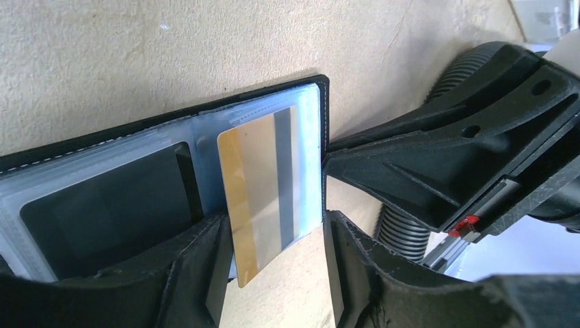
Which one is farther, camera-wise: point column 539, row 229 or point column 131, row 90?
Of point column 539, row 229 and point column 131, row 90, the camera is farther from point column 539, row 229.

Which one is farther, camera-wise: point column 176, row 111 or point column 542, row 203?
Of point column 176, row 111 and point column 542, row 203, the camera is farther from point column 542, row 203.

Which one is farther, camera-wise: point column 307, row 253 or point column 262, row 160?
Of point column 307, row 253 and point column 262, row 160, the camera is farther from point column 307, row 253.

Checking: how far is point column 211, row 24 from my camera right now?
Looking through the camera, point column 211, row 24 is about 11.8 cm away.

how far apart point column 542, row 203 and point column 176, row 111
The vector from point column 542, row 203 to point column 176, row 111 has a length of 19.8 cm.

